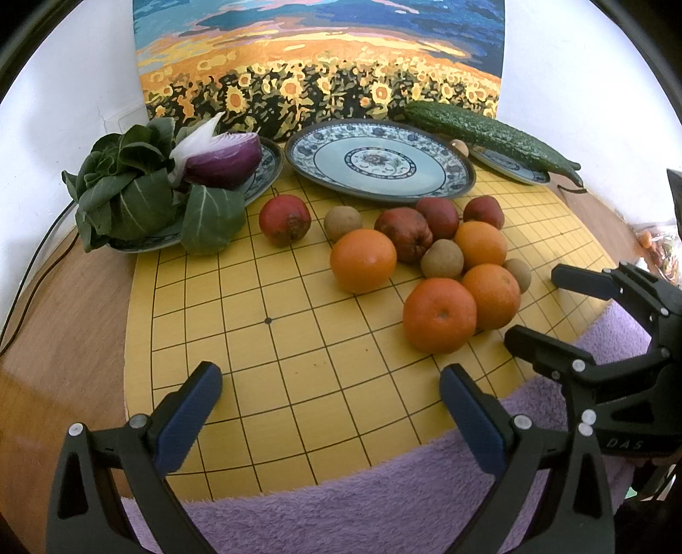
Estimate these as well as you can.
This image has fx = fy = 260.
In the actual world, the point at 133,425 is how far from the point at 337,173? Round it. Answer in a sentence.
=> The direct distance between the point at 133,425 and the point at 337,173 works out to 21 cm.
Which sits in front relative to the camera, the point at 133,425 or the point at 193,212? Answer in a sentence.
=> Comparing how far the point at 133,425 and the point at 193,212 are from the camera, the nearer is the point at 133,425.
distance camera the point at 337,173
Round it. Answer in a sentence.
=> Judging by eye, the point at 337,173 is 20 cm from the camera.
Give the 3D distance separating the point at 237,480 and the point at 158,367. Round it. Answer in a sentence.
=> As the crow flies, the point at 237,480 to the point at 158,367 is 7 cm.
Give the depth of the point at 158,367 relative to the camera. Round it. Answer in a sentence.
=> The point at 158,367 appears at a camera distance of 11 cm.
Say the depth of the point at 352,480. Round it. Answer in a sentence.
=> Measured from the camera, the point at 352,480 is 9 cm away.
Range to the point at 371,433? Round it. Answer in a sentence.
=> The scene depth at the point at 371,433 is 10 cm.
